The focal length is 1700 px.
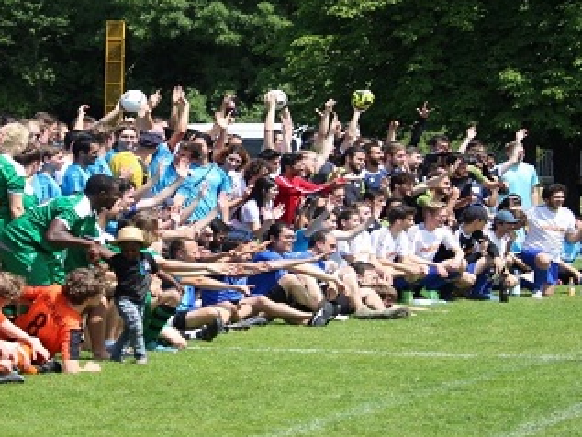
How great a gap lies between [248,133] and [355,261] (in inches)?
948

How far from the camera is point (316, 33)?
145 feet

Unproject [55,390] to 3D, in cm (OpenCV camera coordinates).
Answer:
(-163, 119, 1176)

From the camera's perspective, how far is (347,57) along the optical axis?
42895 millimetres

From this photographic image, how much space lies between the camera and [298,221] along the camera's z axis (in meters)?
18.3

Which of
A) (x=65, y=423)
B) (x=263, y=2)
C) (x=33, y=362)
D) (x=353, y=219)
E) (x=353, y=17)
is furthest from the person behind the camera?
(x=263, y=2)

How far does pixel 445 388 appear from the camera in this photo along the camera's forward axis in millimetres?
12074

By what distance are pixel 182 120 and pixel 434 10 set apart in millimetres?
23353

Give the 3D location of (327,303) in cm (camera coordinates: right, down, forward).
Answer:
(37, 86, 1712)

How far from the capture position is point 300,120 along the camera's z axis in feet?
152

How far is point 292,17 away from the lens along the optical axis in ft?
166

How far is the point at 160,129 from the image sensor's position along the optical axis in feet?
63.8

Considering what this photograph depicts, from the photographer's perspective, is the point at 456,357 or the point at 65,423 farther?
the point at 456,357

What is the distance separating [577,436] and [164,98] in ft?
165

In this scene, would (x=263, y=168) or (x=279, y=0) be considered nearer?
(x=263, y=168)

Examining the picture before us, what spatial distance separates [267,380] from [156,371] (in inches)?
39.8

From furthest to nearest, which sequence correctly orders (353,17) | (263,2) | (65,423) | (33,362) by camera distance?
(263,2), (353,17), (33,362), (65,423)

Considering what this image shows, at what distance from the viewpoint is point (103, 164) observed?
16611 millimetres

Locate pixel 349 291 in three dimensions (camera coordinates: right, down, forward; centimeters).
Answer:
(62, 76, 1797)

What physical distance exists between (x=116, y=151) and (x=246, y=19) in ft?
127

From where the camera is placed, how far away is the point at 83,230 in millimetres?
13534

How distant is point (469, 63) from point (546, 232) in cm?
1934

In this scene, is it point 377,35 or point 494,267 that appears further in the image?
point 377,35
